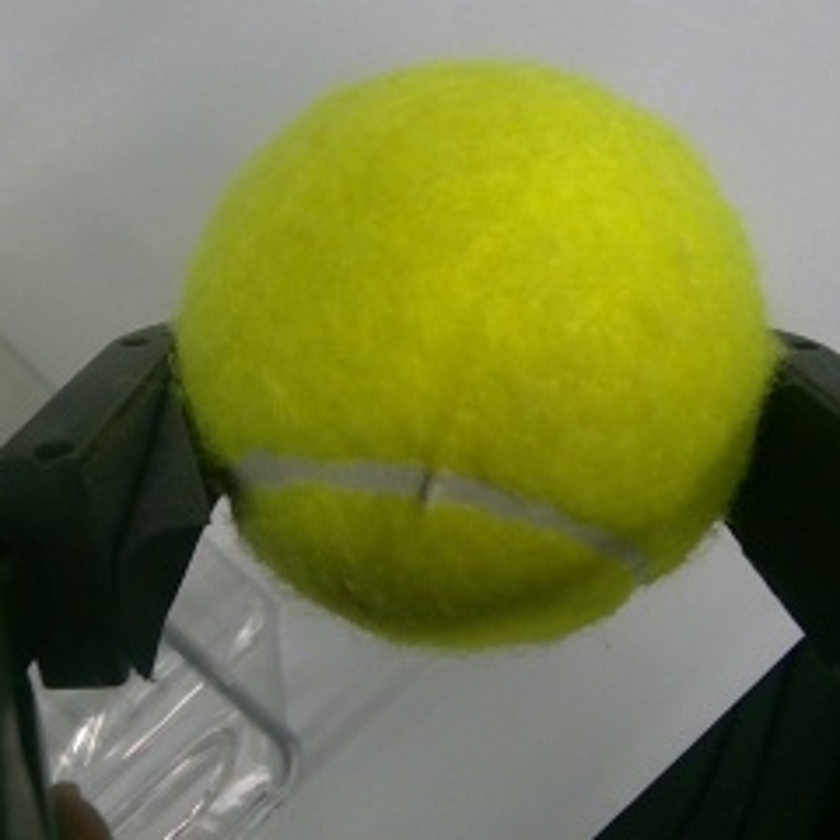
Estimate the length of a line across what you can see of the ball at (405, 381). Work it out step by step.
True size ~ 5.5 cm
Edge pixels: (218, 461), (743, 238)
Apparent size = sqrt((743 - 218)**2 + (461 - 238)**2) = 570 px
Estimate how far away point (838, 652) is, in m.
0.081
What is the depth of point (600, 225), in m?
0.061
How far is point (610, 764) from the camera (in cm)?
24.3
